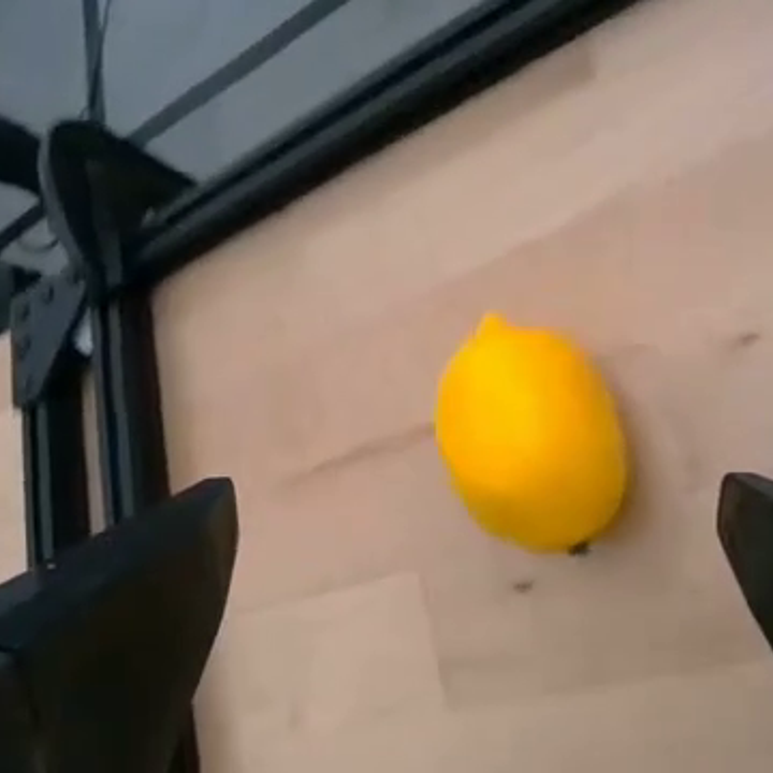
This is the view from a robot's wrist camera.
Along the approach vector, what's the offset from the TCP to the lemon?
Approximately 2.7 inches
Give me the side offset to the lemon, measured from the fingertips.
Right: 0.8 inches
